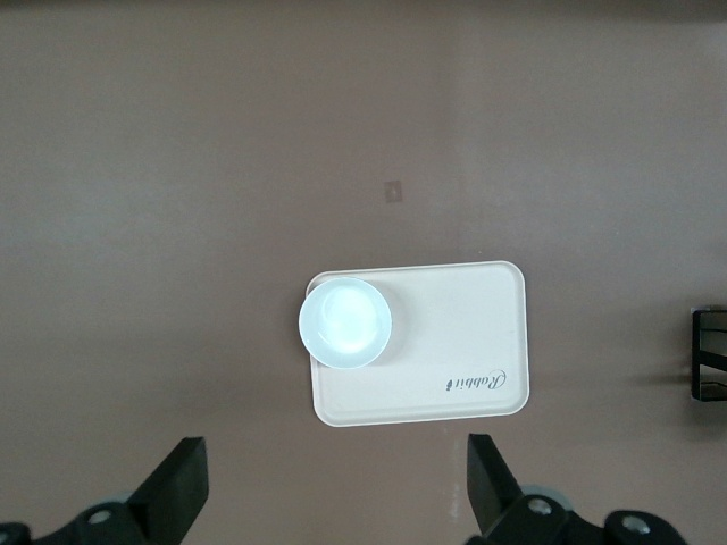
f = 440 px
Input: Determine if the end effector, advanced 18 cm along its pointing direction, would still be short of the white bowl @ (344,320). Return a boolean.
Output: true
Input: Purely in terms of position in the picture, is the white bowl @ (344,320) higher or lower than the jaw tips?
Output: higher
